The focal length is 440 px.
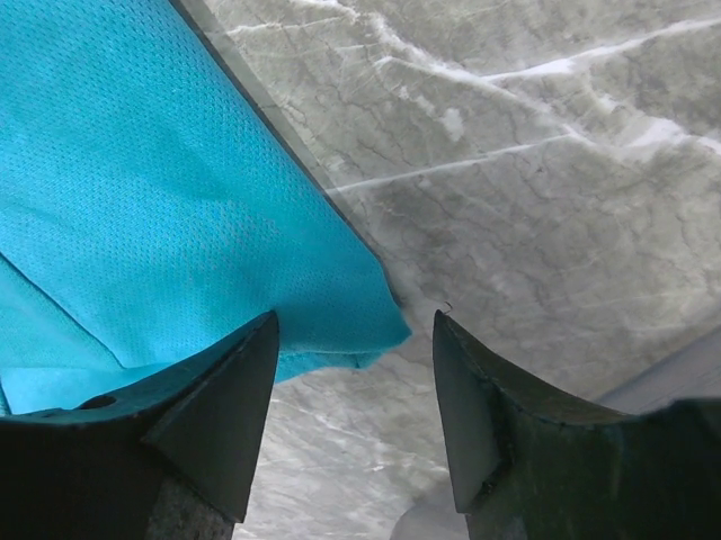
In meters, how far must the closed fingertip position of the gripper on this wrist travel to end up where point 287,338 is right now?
0.03

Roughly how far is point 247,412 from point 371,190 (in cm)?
7.0

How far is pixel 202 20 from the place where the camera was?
0.10 meters

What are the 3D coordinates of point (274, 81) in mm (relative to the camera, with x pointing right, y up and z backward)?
(-24, 48, -113)

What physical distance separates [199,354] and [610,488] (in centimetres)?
8.8

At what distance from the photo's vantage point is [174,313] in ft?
0.49

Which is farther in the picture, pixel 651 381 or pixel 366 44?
pixel 651 381

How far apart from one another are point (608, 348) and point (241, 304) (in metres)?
0.14

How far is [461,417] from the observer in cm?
10.0

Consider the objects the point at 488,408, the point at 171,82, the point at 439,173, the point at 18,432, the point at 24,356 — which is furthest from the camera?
the point at 24,356

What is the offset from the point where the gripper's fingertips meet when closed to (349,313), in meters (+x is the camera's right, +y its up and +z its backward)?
(-0.001, 0.003, -0.003)

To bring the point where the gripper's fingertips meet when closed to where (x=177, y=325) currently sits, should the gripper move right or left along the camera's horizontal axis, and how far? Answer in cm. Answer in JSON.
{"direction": "left", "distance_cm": 6.1}

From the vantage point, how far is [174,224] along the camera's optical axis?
130 millimetres

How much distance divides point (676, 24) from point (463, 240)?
75 mm

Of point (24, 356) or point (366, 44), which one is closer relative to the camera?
point (366, 44)

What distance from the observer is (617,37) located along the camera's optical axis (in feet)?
0.35

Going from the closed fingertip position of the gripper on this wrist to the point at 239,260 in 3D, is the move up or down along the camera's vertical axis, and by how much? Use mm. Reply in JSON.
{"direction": "up", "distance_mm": 21}

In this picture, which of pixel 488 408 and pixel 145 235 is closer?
pixel 488 408

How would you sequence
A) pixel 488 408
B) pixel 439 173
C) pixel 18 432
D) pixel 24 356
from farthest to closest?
1. pixel 24 356
2. pixel 439 173
3. pixel 488 408
4. pixel 18 432

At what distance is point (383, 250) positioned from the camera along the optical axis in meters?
0.14

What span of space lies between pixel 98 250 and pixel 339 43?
93mm

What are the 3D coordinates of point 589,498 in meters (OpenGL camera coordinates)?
(0.024, -0.026, -0.049)

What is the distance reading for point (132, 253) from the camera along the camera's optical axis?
13.5 cm

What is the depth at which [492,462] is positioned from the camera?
2.92 inches

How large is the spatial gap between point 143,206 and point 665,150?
148 mm

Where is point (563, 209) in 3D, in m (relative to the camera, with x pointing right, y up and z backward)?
(0.059, 0.018, -0.135)

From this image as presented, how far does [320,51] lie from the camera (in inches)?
4.27
